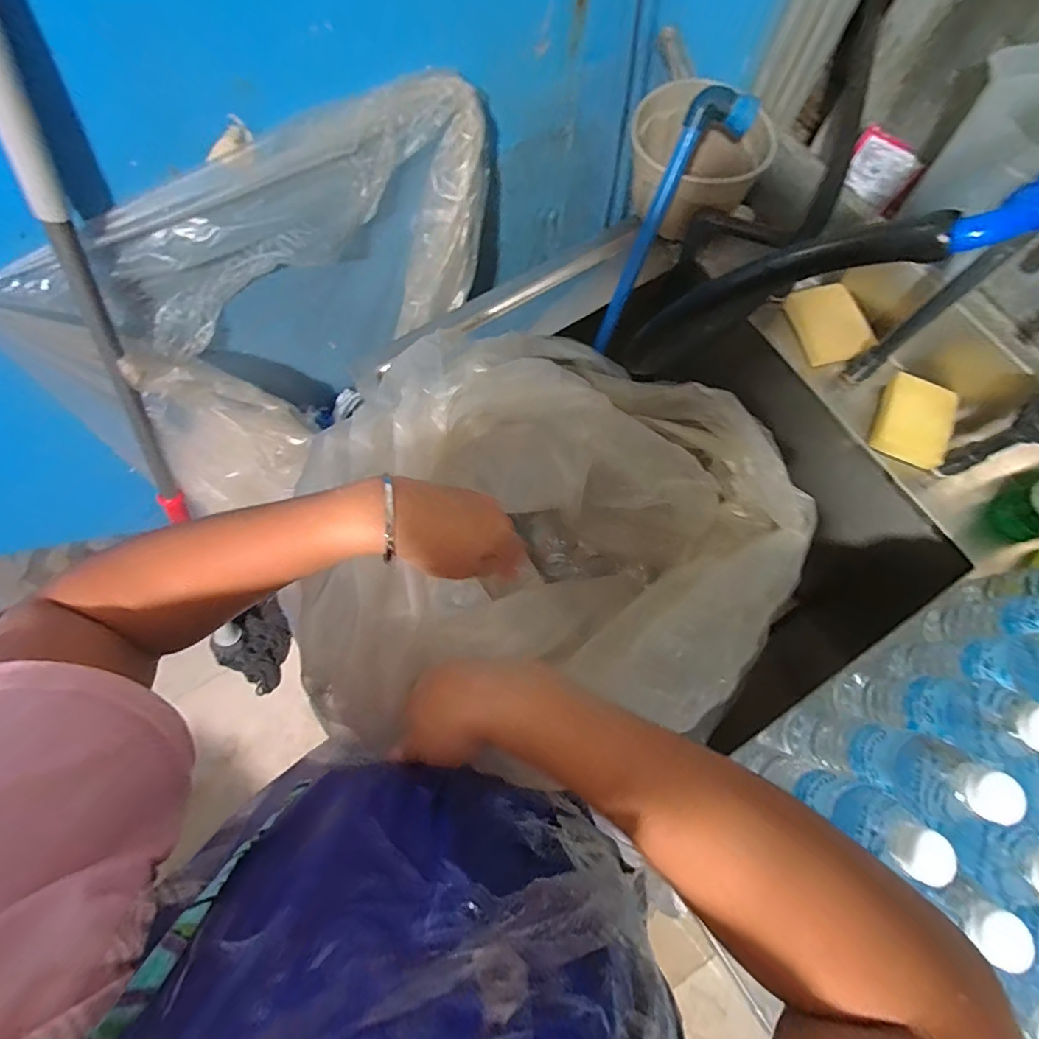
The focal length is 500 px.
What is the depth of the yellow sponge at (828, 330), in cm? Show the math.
Opposite edges: (812, 287), (846, 362)
Physical size ≈ 10.5 cm
Size in the image = √((846 - 812)² + (362 - 287)²) = 82 px
Depth = focal length · physical size / size in the image = 500 · 10.5 / 82 = 64.0 cm
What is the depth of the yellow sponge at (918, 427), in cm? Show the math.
Opposite edges: (927, 381), (901, 462)
Physical size ≈ 10.2 cm
Size in the image = √((927 - 901)² + (462 - 381)²) = 85 px
Depth = focal length · physical size / size in the image = 500 · 10.2 / 85 = 60.0 cm
